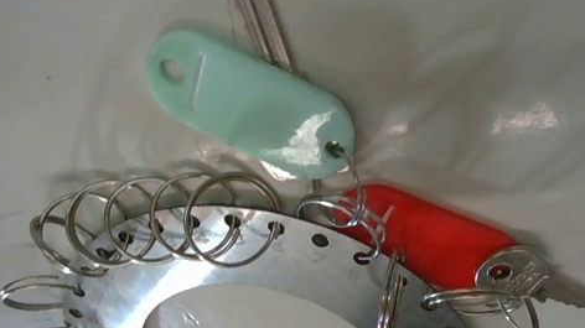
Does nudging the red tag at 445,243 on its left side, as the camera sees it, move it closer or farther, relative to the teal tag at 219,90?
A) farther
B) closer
A) farther

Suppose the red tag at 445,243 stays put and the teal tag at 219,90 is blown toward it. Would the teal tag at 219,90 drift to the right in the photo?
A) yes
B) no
A) yes

